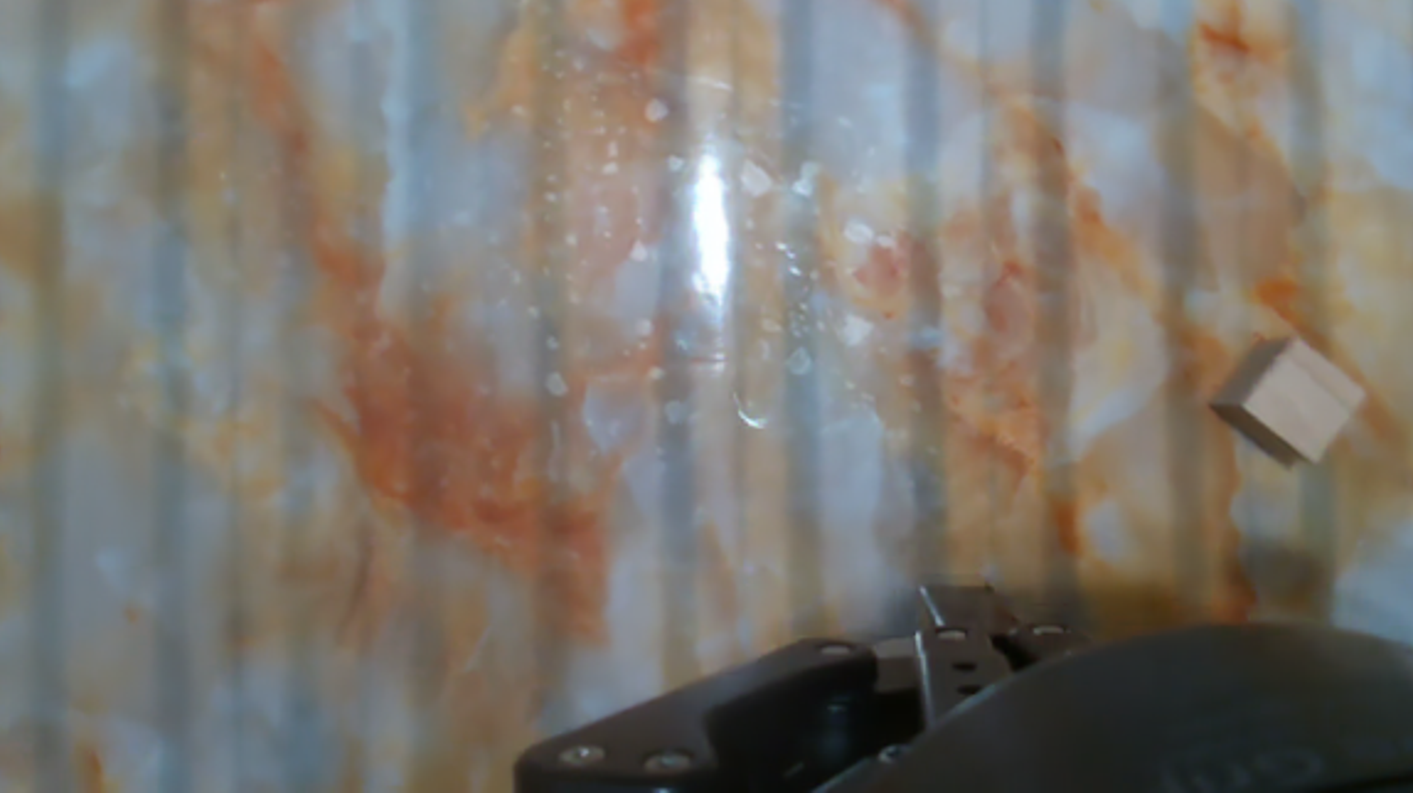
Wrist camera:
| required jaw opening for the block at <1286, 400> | 1.5 inches |
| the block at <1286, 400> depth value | 14.3 inches |
